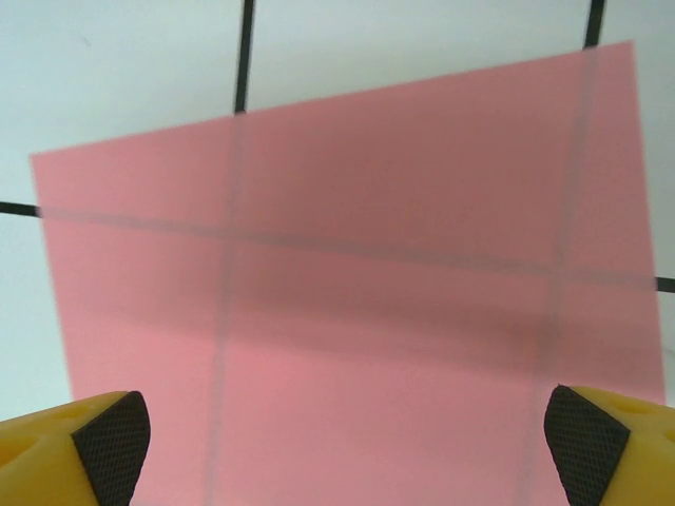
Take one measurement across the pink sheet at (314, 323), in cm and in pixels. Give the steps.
Physical size ≈ 19.0 cm
Edge pixels: (70, 368), (652, 263)
Size in the image = √((652 − 70)² + (368 − 263)²) = 591 px
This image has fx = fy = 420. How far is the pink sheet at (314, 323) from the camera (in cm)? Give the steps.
Depth = focal length × physical size ÷ size in the image = 420 × 19.0 ÷ 591 = 13.5 cm
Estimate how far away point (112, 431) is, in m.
0.081
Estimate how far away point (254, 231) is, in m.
0.133
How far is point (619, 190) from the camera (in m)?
0.117
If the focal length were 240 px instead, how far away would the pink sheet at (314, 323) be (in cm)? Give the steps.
Depth = focal length × physical size ÷ size in the image = 240 × 19.0 ÷ 591 = 7.7 cm
